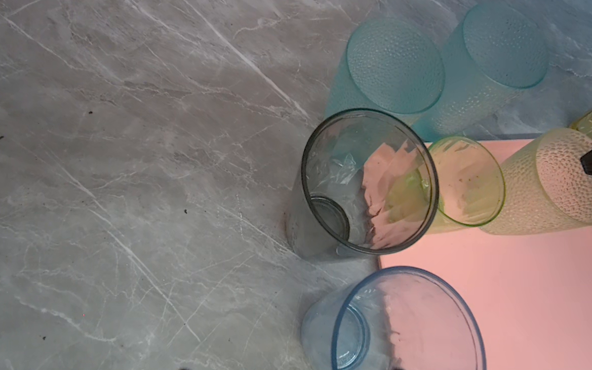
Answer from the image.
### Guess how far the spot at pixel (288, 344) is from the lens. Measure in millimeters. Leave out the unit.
288

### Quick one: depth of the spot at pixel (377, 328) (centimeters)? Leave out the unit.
29.3

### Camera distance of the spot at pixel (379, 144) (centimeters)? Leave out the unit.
23.3

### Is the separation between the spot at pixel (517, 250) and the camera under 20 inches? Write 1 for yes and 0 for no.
1

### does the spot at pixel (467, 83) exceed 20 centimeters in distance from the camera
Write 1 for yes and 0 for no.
1

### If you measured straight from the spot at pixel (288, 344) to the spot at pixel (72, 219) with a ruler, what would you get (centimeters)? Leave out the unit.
20.9

